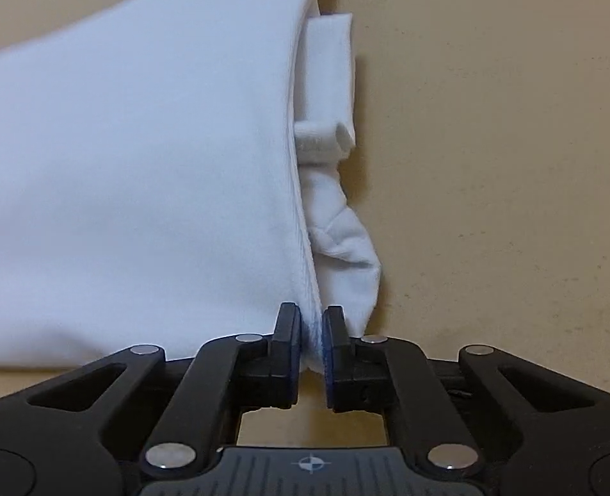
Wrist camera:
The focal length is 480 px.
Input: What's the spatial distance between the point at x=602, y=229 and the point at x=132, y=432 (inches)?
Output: 7.1 in
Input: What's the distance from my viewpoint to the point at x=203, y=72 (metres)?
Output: 0.205 m
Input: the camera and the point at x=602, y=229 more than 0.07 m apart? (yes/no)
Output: yes
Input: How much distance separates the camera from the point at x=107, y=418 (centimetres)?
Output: 7.0 cm
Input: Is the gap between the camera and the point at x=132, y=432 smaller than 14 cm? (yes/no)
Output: yes
